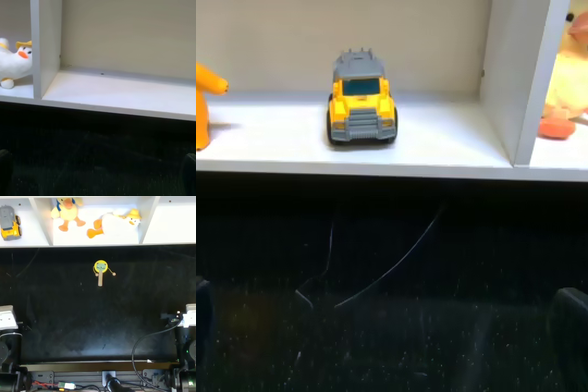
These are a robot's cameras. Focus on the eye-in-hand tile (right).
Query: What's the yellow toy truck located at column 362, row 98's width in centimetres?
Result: around 5.4 cm
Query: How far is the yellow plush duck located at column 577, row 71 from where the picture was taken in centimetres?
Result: around 32.4 cm
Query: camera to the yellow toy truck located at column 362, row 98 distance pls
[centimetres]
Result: around 30.2 cm
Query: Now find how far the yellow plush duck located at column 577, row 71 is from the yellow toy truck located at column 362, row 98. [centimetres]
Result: around 20.3 cm
